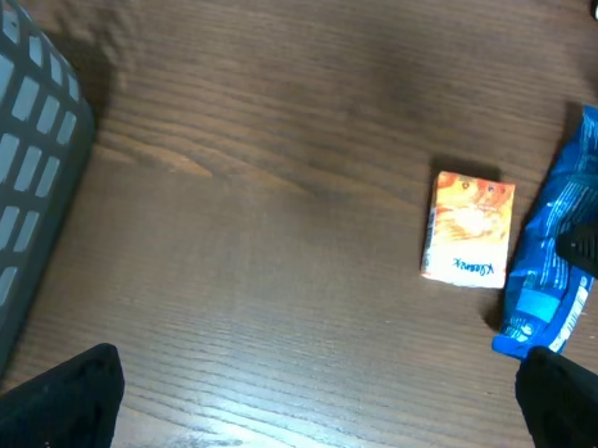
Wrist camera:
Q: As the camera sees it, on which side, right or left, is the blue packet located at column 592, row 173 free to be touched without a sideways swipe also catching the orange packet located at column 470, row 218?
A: right
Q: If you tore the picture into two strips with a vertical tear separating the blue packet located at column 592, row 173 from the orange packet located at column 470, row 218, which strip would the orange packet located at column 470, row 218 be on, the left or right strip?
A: left
